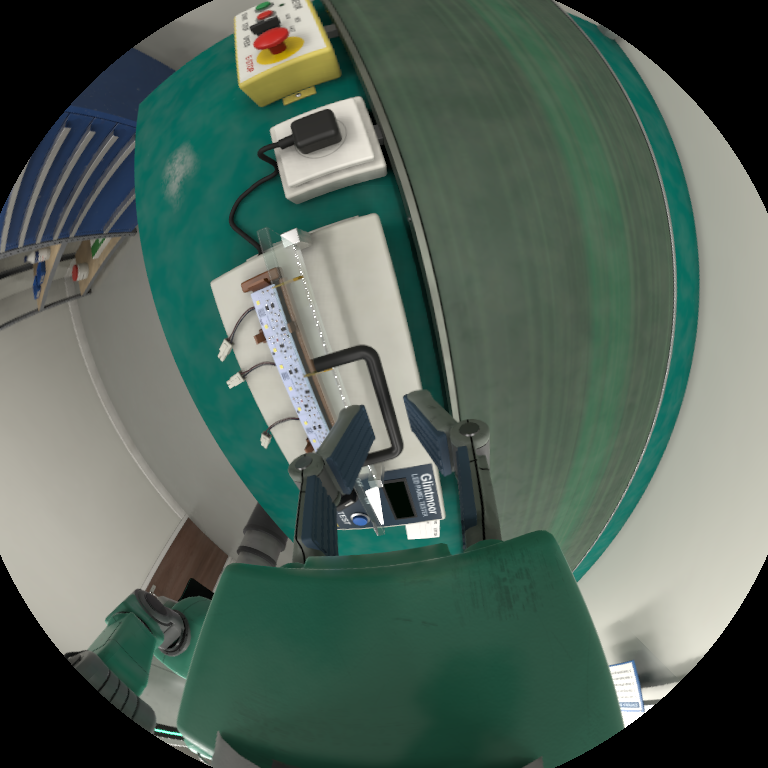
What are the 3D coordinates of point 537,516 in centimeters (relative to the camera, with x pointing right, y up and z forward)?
(28.1, -24.3, 36.1)

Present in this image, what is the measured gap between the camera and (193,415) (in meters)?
1.282

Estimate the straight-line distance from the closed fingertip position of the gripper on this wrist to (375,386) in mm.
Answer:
25

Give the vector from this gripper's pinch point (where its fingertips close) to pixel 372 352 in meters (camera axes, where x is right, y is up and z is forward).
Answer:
(-0.008, 0.038, 0.005)

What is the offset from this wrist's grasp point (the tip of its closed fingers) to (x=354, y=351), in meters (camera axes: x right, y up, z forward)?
(-0.018, 0.038, 0.003)

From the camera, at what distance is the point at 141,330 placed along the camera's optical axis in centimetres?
104.8

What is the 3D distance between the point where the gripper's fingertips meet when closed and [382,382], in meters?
0.025

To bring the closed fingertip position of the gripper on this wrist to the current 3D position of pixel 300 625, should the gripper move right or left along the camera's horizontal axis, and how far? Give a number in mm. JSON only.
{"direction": "left", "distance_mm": 17}

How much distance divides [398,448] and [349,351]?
0.068m

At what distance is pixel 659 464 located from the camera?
13.93 inches

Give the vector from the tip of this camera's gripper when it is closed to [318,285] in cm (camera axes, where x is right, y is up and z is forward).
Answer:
(-5.7, 10.4, 7.2)

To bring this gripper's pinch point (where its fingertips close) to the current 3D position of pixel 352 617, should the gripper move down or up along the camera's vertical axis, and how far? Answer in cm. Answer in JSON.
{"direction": "down", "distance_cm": 1.6}

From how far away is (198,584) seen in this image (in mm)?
446

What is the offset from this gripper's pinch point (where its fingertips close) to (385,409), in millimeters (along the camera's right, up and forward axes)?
(-2, 7, 18)

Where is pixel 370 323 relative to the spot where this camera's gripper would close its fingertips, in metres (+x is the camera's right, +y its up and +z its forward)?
(-0.014, 0.072, 0.084)

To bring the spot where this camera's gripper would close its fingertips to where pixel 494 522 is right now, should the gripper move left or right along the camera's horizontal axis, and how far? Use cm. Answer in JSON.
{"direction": "right", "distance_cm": 2.8}

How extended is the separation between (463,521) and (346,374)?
0.186 meters

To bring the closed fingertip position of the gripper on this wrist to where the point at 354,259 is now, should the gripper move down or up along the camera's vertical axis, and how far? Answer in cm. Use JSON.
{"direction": "up", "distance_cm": 12.2}

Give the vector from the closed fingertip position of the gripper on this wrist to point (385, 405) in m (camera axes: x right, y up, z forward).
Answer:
(-0.002, 0.009, 0.017)
